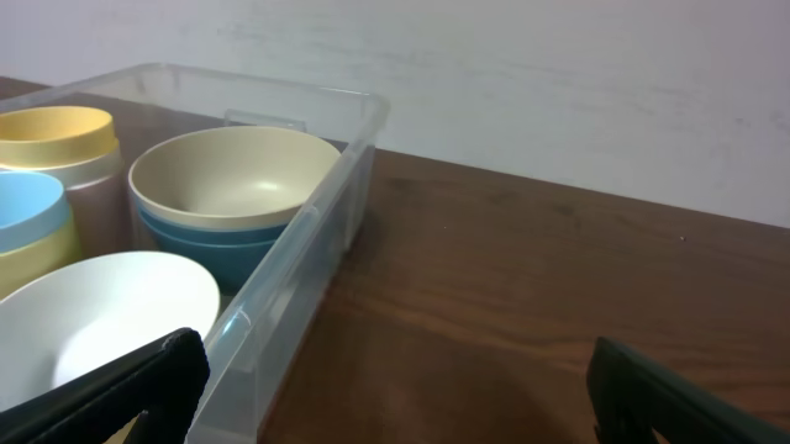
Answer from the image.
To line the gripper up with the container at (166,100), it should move 242 mm left and 12 mm up.
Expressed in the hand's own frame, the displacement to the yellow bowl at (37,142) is 236 mm left, 9 mm up and 187 mm forward.
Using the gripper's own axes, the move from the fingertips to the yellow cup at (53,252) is 213 mm left, 51 mm down and 145 mm forward.
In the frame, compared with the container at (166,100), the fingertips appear lower.
